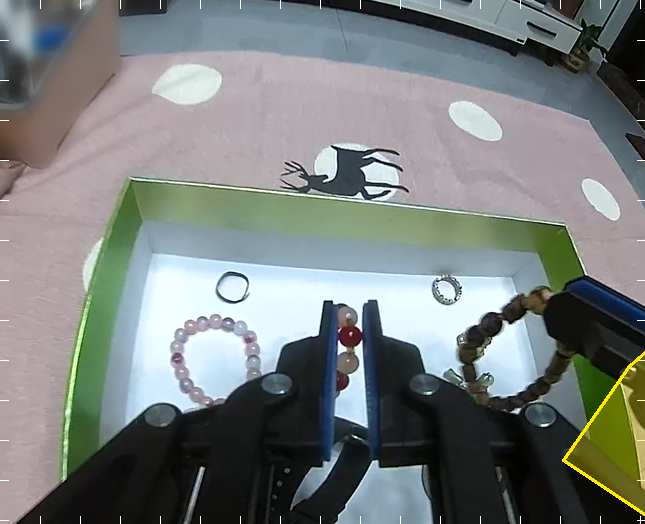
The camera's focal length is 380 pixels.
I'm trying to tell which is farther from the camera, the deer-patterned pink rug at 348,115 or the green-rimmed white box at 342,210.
the deer-patterned pink rug

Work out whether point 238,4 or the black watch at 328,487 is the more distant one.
point 238,4

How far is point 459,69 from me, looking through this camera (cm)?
about 140 cm

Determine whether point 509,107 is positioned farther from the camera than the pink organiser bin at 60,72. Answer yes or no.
yes

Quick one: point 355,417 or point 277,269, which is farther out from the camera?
point 277,269

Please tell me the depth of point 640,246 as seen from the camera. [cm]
about 34 cm

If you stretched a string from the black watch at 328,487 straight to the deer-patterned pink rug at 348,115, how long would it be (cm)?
about 31 cm

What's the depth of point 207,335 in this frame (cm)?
about 21 cm

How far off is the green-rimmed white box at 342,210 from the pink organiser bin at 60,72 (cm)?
about 25 cm

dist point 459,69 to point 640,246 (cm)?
about 135 cm

